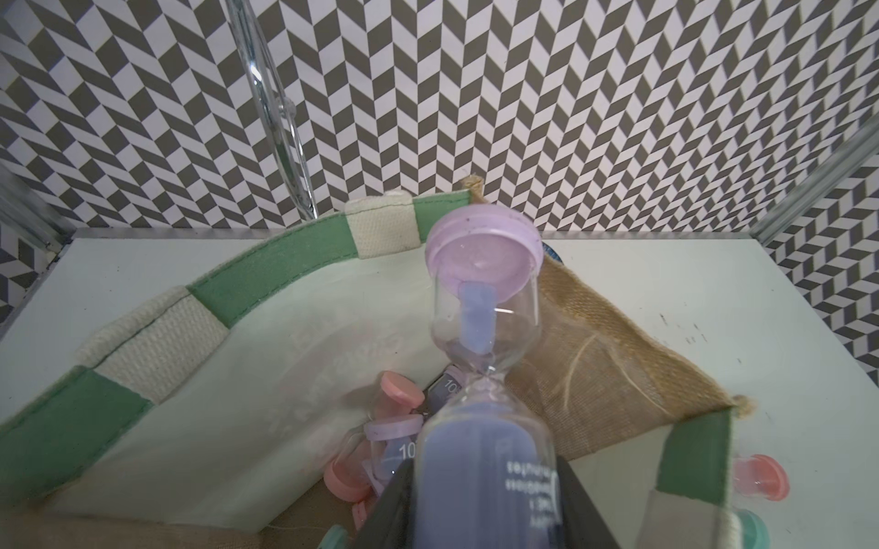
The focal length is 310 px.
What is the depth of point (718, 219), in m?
0.61
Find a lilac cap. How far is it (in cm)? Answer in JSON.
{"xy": [404, 426], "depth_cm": 22.6}
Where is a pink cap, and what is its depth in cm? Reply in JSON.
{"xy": [398, 387], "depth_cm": 27.3}
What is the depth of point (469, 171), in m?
0.46
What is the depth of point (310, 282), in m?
0.18
